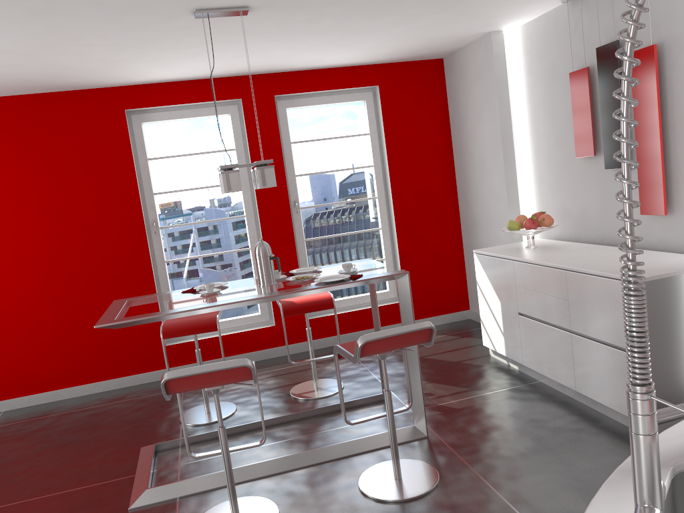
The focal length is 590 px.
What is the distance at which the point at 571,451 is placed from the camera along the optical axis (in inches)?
123

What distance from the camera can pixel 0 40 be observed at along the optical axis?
3378mm

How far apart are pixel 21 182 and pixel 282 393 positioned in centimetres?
280

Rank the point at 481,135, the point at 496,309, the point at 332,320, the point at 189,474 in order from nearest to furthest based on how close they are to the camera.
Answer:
the point at 189,474
the point at 496,309
the point at 481,135
the point at 332,320

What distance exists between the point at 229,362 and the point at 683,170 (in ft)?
9.17

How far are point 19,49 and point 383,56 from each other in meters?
2.91

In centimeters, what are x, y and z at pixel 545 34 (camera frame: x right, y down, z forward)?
(154, -168, 449)

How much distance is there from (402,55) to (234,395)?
3293 mm

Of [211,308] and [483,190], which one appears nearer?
[211,308]

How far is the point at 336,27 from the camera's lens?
160 inches

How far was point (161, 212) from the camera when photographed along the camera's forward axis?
5.35m

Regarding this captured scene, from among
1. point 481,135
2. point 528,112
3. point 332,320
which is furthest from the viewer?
point 332,320

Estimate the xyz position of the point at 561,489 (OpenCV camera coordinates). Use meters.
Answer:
(1.03, 1.09, 2.77)

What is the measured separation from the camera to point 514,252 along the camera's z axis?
4.30 meters

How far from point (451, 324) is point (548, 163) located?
193 centimetres

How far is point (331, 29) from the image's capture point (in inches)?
162

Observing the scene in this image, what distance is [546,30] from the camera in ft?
14.7

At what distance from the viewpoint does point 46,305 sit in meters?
5.07

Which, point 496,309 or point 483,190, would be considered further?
point 483,190

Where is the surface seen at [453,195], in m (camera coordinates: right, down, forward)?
(1.11, -0.61, 5.90)

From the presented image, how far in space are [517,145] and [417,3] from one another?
6.01 feet

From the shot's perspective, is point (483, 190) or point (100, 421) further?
point (483, 190)

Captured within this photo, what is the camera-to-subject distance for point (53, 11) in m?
3.02
